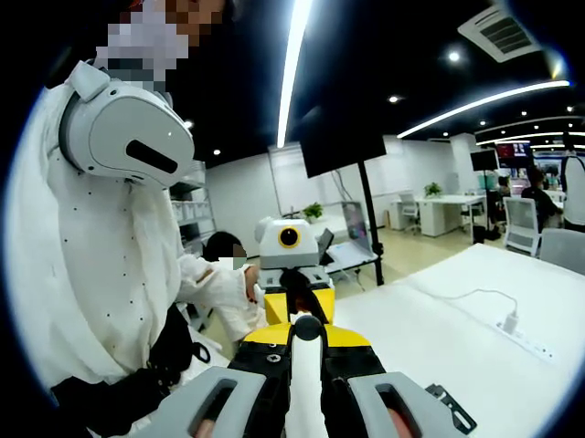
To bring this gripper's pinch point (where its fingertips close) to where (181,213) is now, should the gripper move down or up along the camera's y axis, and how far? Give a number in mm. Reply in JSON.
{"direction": "up", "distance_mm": 268}

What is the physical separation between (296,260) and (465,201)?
147.16 inches

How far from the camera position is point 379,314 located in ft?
1.835

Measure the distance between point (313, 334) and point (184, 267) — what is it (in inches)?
11.79

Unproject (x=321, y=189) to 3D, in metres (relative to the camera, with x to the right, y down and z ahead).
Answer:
(0.468, -1.062, 4.669)

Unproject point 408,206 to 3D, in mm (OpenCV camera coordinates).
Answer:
(2442, -598, 3986)

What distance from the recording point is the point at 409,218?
413.2 centimetres

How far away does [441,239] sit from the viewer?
3.113 meters

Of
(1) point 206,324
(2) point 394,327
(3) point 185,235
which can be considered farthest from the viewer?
(3) point 185,235

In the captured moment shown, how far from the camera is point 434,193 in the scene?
360.1cm

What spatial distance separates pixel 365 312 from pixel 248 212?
4.271 m

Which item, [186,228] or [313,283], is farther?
[186,228]

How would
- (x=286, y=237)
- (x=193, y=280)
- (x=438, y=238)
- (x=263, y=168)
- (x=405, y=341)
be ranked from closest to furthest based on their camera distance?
(x=286, y=237) → (x=193, y=280) → (x=405, y=341) → (x=438, y=238) → (x=263, y=168)

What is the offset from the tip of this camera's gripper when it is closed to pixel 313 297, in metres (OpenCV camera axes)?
(0.008, 0.003, 0.059)

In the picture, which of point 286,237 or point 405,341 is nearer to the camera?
point 286,237

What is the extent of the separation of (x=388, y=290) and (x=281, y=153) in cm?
445.1

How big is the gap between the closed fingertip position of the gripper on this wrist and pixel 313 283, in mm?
79

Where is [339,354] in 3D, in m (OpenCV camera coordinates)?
(0.017, 0.055, 0.074)

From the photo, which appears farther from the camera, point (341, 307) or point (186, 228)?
point (186, 228)

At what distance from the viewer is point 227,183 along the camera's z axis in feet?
14.431

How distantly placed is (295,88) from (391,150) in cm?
346.4

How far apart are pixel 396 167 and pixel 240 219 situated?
4349 mm

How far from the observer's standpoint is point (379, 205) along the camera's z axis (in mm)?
4810

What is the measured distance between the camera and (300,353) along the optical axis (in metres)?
0.460

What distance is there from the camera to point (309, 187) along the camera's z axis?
4636 millimetres

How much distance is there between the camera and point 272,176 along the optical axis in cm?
451.8

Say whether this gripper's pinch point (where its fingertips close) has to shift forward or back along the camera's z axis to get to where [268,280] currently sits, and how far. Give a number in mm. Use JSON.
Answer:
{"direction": "forward", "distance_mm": 92}
